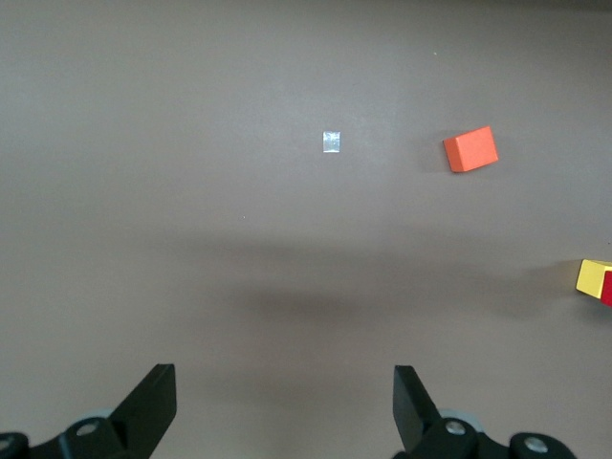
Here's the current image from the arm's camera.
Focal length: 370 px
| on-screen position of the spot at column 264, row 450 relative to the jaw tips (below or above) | below |
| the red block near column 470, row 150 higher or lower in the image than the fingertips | higher |
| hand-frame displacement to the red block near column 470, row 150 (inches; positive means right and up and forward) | (9.1, 5.7, 13.9) |
